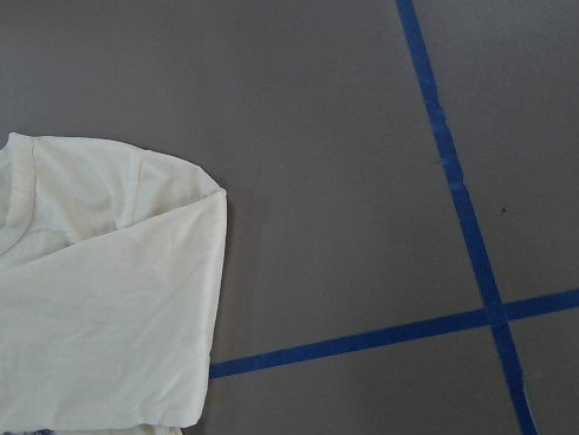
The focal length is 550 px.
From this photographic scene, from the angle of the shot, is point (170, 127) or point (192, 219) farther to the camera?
point (170, 127)

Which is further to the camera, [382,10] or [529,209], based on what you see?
[382,10]

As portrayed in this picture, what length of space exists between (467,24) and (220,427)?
31.1cm

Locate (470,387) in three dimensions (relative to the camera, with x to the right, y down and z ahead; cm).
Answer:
(10.6, 9.9, 32.6)

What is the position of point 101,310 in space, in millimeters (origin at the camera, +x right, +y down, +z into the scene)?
(-140, 69, 409)

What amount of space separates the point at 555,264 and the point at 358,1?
0.670 ft

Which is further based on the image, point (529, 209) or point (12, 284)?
point (12, 284)

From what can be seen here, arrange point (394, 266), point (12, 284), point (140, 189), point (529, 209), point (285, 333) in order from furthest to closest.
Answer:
1. point (12, 284)
2. point (140, 189)
3. point (285, 333)
4. point (394, 266)
5. point (529, 209)

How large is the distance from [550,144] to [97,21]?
1.142 feet

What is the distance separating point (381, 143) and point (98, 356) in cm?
25.7

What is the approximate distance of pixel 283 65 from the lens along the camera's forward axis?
375 mm

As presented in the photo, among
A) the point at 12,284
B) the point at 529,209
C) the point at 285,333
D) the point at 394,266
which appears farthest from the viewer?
the point at 12,284

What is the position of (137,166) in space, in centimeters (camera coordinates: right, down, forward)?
(-11.4, -3.9, 40.6)

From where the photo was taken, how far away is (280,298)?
371 mm

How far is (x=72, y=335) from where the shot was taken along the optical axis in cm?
42.0

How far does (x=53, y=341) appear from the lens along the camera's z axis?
42.7 cm

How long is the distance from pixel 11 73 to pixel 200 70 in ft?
0.615

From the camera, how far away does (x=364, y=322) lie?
0.349 m

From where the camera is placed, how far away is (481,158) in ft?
1.074

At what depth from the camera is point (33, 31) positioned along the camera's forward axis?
1.500 ft

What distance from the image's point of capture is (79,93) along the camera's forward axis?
17.25 inches

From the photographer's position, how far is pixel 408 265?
0.341 metres

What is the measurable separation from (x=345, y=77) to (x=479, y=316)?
0.562 ft
